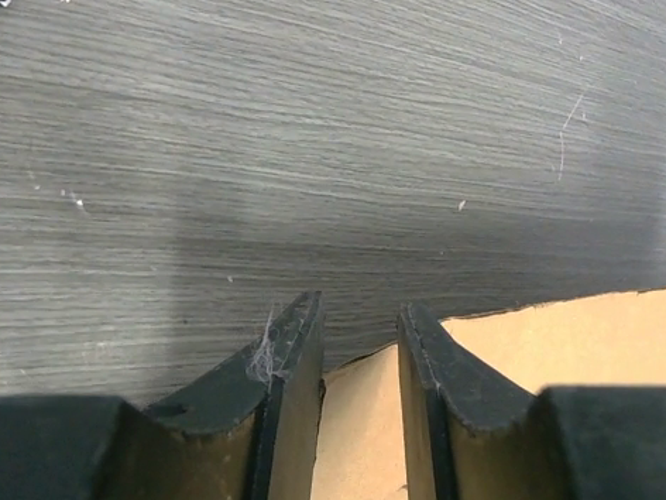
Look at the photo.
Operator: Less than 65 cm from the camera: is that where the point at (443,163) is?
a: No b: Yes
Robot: b
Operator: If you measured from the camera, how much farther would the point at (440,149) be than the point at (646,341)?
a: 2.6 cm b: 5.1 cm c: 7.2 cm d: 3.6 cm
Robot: b
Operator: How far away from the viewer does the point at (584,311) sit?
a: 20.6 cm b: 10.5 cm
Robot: a
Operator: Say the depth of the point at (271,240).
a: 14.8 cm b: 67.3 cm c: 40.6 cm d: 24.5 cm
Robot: d
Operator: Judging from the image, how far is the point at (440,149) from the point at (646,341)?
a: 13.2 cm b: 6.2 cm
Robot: a
